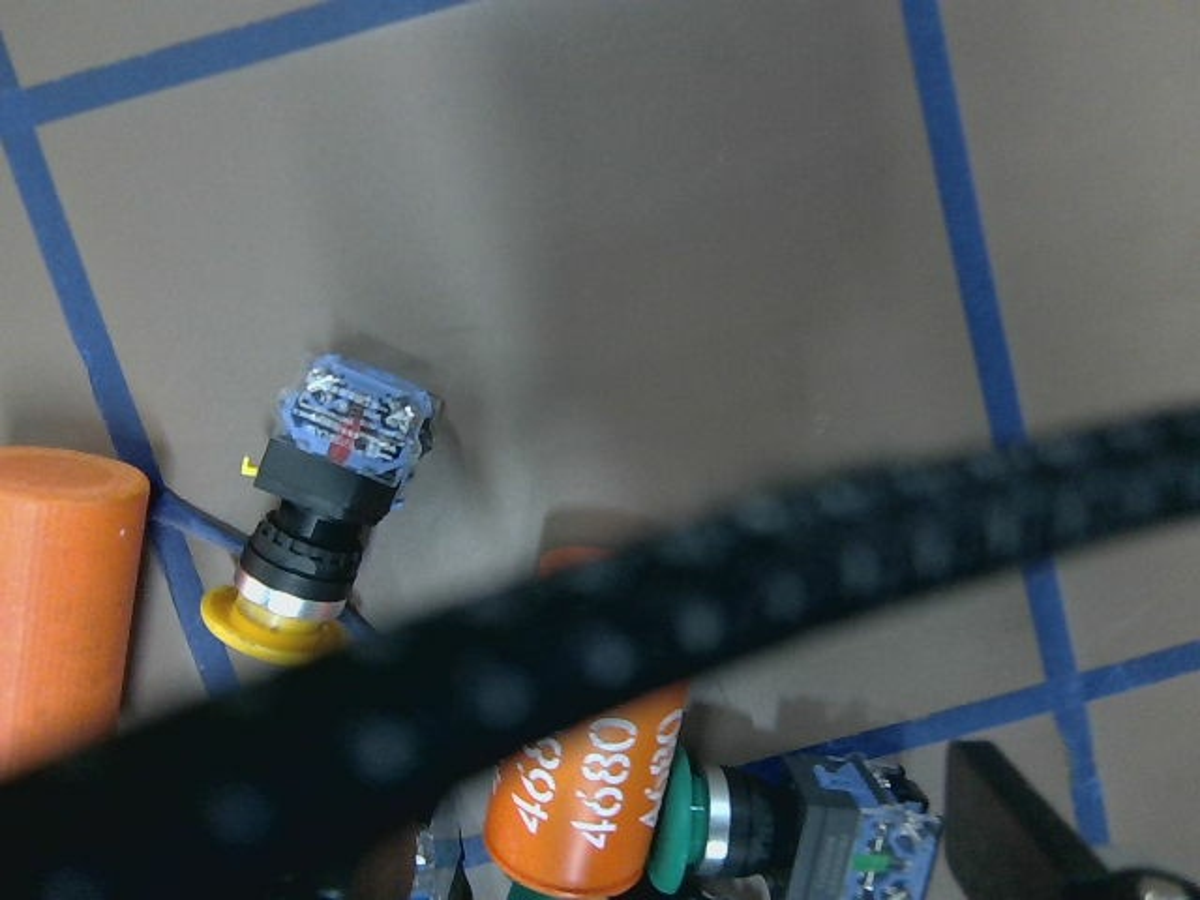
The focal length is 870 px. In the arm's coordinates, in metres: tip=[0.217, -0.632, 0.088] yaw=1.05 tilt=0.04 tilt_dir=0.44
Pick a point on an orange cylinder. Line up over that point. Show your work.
Orange cylinder: pixel (72, 507)
Spot straight below the gripper: (638, 605)
Offset right in the picture ~ -0.137 m
Offset up in the picture ~ 0.041 m
Picture right, in the arm's axes = (cos(yaw), sin(yaw)) = (cos(1.05), sin(1.05)) = (0.498, 0.867)
Picture up, in the arm's axes = (-sin(yaw), cos(yaw)) = (-0.867, 0.498)
Move = offset right * picture right + offset up * picture up = -0.137 * (0.498, 0.867) + 0.041 * (-0.867, 0.498) = (-0.104, -0.098) m
Target = tip + move = (0.217, -0.632) + (-0.104, -0.098) = (0.113, -0.730) m
Length of the move = sqrt((-0.104)**2 + (-0.098)**2) = 0.143 m
Already lined up (within 0.02 m)? 0.143 >= 0.02, so no
